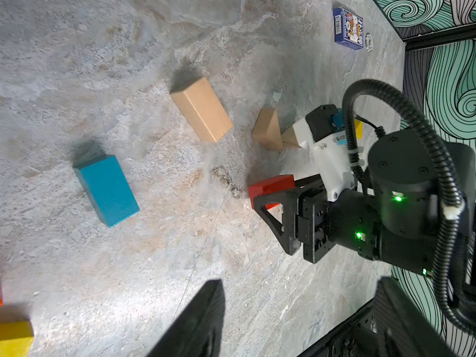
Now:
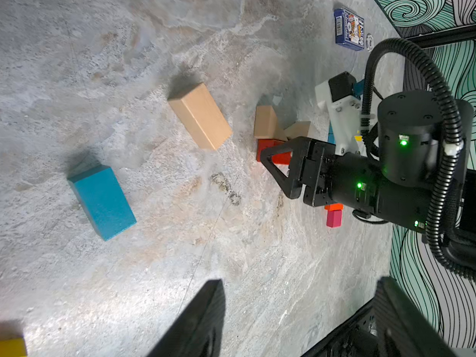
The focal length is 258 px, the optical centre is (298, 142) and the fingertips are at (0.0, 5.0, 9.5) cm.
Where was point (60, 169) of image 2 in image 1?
[66, 157]
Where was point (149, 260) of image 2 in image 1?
[152, 250]
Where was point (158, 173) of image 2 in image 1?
[160, 164]
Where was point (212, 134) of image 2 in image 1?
[214, 128]
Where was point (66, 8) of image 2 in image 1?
[73, 3]
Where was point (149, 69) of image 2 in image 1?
[152, 63]
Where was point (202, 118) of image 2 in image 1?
[203, 111]
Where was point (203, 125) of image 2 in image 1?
[205, 118]
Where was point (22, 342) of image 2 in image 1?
[29, 325]
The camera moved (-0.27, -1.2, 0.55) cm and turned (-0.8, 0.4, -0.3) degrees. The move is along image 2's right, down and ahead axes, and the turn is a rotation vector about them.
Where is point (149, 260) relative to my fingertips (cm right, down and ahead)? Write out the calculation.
Match in image 1: (152, 250)
Lens distortion: small
Corrected for the turn = (152, 250) rotated by (0.8, -0.4, 0.3) degrees = (150, 245)
Shift in y = 245 - 260 = -15 px
Pixels from centre = 245 - 142 = 103 px
Depth = (focal length * move down - pixels from centre * move ahead) / shift = (258 * (-1.2) - 103 * 0.55) / (-15) = (-309.6 - 56.65) / (-15) = -366.25 / (-15) = 24.4 cm
Right of the camera ≈ -14.0 cm
Down from the camera ≈ 10.5 cm
From the fingertips = (right, down, depth) - fingertips = (-14.0, 10.5, 24.4) - (0.0, 5.0, 9.5) = (-14.0, 5.5, 14.9) cm
Between the fingers? no
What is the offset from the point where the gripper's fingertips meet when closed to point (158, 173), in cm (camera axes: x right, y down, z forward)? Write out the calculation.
Match in image 1: (160, 164)
Lens distortion: small
Corrected for the turn = (160, 164) rotated by (0.8, -0.4, 0.3) degrees = (158, 160)
Shift in y = 160 - 173 = -13 px
Pixels from centre = 160 - 142 = 18 px
Depth = (focal length * move down - pixels from centre * move ahead) / shift = (258 * (-1.2) - 18 * 0.55) / (-13) = (-309.6 - 9.9) / (-13) = -319.5 / (-13) = 24.6 cm
Right of the camera ≈ -13.4 cm
Down from the camera ≈ 2.7 cm
From the fingertips = (right, down, depth) - fingertips = (-13.4, 2.7, 24.6) - (0.0, 5.0, 9.5) = (-13.4, -2.3, 15.1) cm
Between the fingers? no
